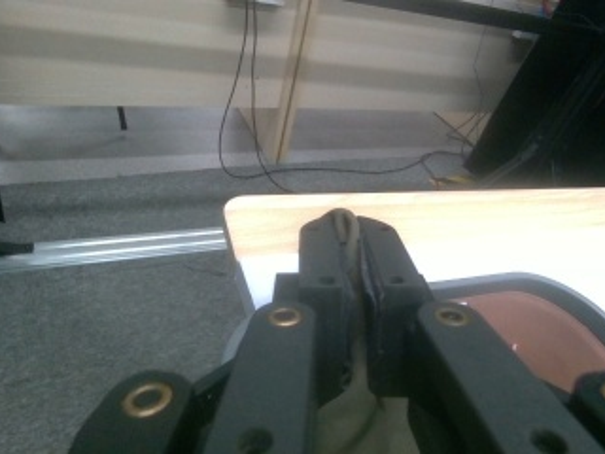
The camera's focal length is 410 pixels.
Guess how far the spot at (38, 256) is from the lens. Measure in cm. 103 centimeters
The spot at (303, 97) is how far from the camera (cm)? 148 centimeters
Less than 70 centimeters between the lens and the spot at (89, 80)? no
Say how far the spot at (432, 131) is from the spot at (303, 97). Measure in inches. 38 inches
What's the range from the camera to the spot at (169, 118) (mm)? 1653 millimeters
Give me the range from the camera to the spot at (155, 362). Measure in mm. 905 millimeters
